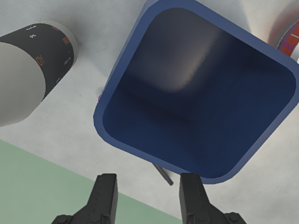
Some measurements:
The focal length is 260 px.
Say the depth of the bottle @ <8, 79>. roughly 137 millimetres
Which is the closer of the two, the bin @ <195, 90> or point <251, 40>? point <251, 40>
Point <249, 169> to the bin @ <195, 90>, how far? roughly 122 millimetres
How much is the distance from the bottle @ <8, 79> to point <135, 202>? roughly 731 millimetres
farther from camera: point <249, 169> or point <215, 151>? point <249, 169>
